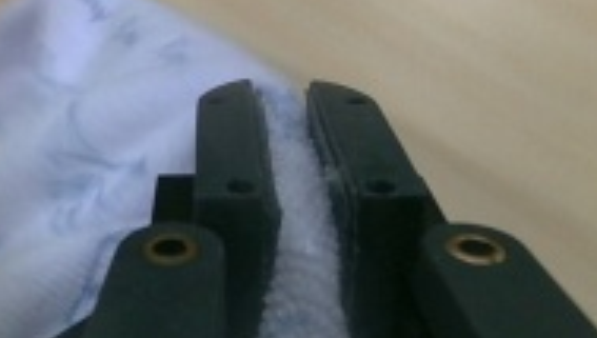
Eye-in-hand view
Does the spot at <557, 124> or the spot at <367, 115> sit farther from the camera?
The spot at <557, 124> is more distant.

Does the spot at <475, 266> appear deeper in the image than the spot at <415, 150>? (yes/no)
no

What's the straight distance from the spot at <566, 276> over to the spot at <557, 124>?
Somewhere around 53 millimeters.

